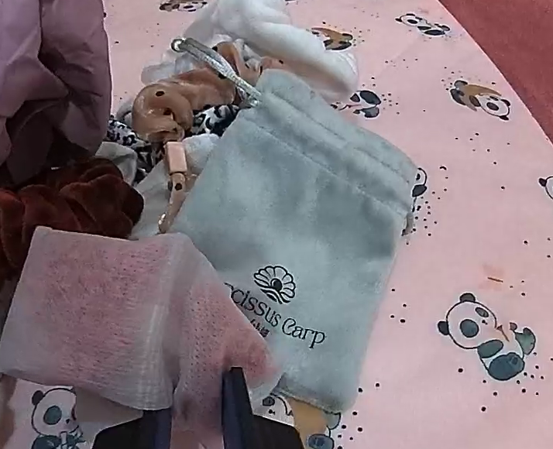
Out of the point at (166,164) and the point at (243,390), closest to the camera is the point at (243,390).
In the real scene, the point at (166,164) and the point at (378,16) are separated by 21.9 cm, point to point.
The real-world distance between the point at (464,214) and the point at (348,394) is approximately 9.1 cm.
A string stretched from the point at (477,151) to the point at (147,231) would measure 15.3 cm.
